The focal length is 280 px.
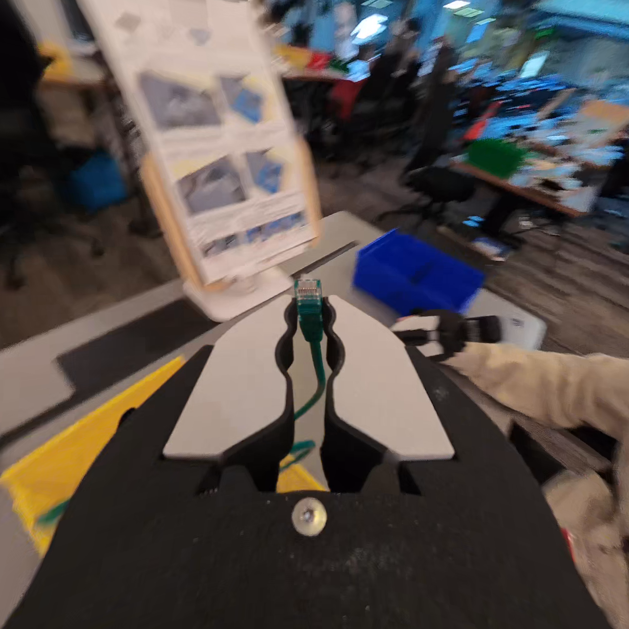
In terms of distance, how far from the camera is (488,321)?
456mm

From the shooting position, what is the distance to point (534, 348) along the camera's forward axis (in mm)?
733

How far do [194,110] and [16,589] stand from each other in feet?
2.15

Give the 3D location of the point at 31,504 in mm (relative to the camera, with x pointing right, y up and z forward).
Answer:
(-299, -200, 293)

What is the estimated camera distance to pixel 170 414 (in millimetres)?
71

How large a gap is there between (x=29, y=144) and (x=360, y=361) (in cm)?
187.8

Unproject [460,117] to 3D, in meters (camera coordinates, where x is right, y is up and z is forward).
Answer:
(2.540, 3.440, 5.044)

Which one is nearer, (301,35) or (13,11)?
(13,11)

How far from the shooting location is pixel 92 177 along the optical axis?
182.8 cm

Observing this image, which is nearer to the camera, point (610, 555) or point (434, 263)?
point (610, 555)

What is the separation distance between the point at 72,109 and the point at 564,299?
190.08 inches

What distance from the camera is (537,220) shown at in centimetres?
309.4

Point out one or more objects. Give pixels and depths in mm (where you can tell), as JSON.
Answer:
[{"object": "yellow bin", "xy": [85, 432], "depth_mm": 346}, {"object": "green ethernet cord", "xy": [313, 351]}, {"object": "plug", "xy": [307, 291], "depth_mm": 127}]

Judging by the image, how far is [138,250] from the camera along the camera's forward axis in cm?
174.8

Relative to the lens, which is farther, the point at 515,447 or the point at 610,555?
the point at 515,447

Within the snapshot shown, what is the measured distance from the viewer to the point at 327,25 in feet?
14.81

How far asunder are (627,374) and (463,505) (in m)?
0.71

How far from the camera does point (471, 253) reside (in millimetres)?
2459
